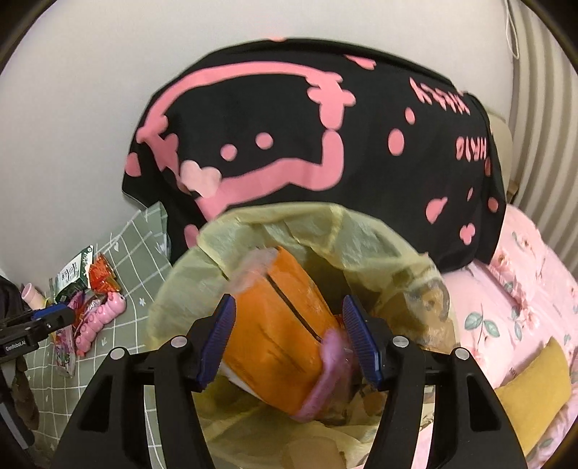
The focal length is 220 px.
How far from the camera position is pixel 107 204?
303 mm

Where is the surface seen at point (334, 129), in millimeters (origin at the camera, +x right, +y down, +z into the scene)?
(58, -147, 260)

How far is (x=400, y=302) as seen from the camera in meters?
0.142

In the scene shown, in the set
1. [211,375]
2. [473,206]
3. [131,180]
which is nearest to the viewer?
[211,375]

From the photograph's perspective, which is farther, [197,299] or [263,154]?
[263,154]

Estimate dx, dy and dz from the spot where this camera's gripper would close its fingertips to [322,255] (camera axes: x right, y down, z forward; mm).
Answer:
(29, -25, 74)

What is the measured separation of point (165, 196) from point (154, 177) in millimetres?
37

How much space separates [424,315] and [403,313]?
0.017 meters

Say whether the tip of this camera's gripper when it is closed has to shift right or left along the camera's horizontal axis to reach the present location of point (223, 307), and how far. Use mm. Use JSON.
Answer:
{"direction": "left", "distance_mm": 33}

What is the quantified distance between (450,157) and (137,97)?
0.621 meters

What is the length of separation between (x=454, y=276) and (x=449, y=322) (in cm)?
51.7

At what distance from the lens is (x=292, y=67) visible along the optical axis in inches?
9.63

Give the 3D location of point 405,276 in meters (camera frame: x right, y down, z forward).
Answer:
(0.083, 0.024, 0.143)

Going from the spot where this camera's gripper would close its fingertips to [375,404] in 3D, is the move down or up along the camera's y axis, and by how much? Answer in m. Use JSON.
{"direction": "down", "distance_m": 0.063}

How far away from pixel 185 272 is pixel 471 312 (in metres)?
0.586

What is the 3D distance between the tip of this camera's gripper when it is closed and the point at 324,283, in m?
0.089

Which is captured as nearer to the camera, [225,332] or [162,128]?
[225,332]

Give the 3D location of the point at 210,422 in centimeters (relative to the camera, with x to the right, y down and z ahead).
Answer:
(-5.5, 12.5, 11.1)

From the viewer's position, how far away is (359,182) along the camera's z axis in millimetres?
302

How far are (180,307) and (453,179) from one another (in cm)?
59.4

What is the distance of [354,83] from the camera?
265 millimetres

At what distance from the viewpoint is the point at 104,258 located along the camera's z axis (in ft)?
0.904

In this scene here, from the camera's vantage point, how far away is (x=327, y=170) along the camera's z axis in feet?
0.901

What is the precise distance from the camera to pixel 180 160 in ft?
0.779

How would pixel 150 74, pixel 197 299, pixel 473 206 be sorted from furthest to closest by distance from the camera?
1. pixel 473 206
2. pixel 150 74
3. pixel 197 299

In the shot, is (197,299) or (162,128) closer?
(197,299)

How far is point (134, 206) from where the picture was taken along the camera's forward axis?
1.101ft
